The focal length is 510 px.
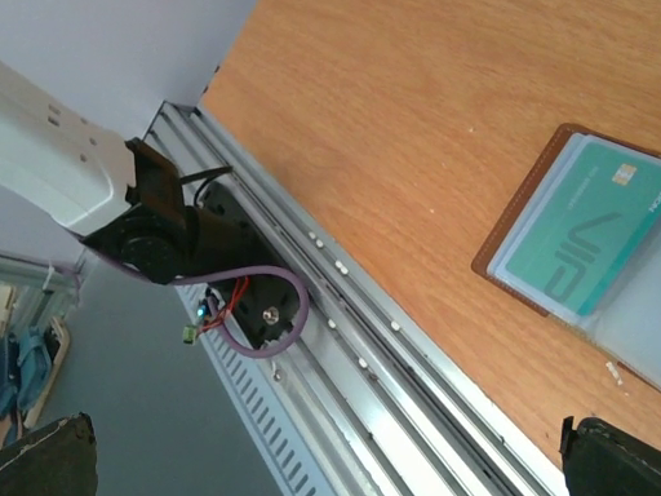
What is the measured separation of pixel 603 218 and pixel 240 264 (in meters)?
0.288

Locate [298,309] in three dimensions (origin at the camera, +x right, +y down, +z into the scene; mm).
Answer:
(-26, 50, 408)

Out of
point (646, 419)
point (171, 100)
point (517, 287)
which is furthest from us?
point (171, 100)

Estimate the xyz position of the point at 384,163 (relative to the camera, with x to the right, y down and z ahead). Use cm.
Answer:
(4.2, -6.6, 39.9)

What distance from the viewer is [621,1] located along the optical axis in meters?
0.305

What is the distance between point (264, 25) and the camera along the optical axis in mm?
573

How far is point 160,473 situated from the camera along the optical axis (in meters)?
0.484

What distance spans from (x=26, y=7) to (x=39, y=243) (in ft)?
0.982

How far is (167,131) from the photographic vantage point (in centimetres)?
66.3

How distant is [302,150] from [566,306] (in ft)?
0.910

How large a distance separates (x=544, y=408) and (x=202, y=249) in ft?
0.913

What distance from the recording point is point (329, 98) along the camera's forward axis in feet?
1.519

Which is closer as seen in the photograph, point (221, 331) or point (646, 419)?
point (646, 419)

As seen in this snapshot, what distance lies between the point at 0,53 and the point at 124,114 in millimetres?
151

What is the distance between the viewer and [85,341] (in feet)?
2.182

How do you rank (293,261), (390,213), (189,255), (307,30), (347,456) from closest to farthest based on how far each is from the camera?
(347,456) → (390,213) → (189,255) → (293,261) → (307,30)

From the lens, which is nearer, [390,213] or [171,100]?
[390,213]

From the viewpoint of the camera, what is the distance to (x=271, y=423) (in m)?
0.402

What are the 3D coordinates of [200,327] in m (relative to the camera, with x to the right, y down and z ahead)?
(-0.118, 0.072, 0.458)

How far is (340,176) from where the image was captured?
42.8cm

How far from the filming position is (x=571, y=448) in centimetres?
9.0

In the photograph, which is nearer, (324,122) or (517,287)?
(517,287)

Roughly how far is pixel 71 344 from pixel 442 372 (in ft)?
1.862
